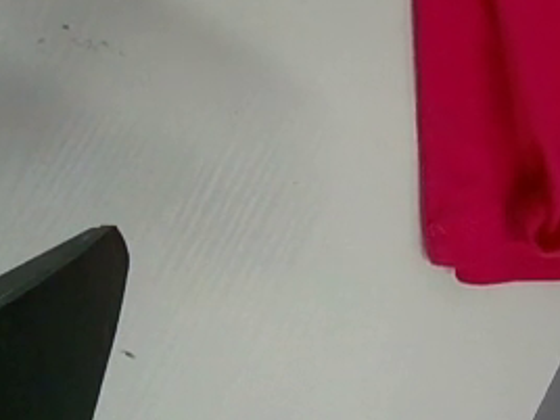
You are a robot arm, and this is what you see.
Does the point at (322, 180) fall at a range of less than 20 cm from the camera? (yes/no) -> No.
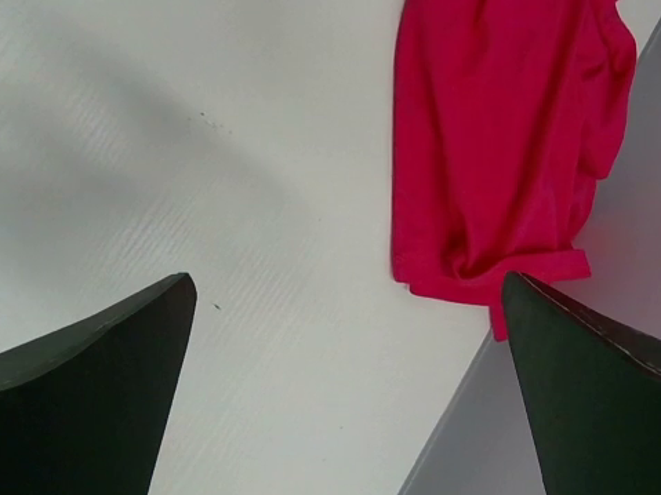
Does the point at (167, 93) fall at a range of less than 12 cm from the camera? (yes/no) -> No.
